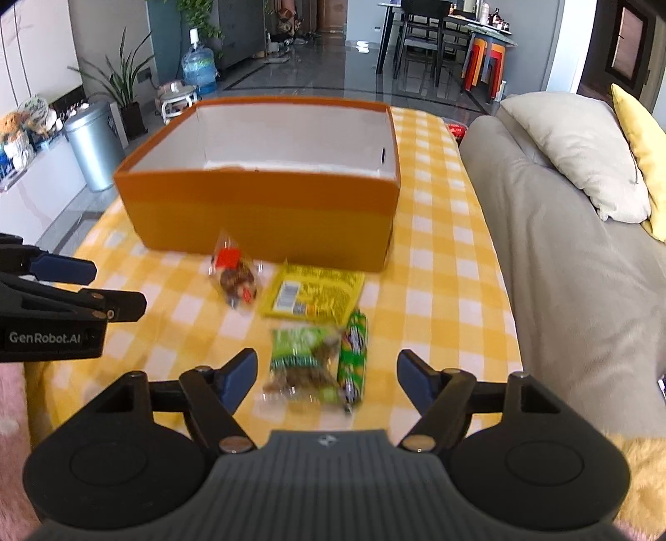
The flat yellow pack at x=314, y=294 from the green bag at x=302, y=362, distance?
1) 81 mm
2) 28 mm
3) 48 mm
1
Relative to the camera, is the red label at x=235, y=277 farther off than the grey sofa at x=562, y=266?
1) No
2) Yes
1
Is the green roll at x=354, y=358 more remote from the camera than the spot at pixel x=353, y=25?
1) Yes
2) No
2
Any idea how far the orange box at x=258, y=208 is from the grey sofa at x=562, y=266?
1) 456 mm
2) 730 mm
1
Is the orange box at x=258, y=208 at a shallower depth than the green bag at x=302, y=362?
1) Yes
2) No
2
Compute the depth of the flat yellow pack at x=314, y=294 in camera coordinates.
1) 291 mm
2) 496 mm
1
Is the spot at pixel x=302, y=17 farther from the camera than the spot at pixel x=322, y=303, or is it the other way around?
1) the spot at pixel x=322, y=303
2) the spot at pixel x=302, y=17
2
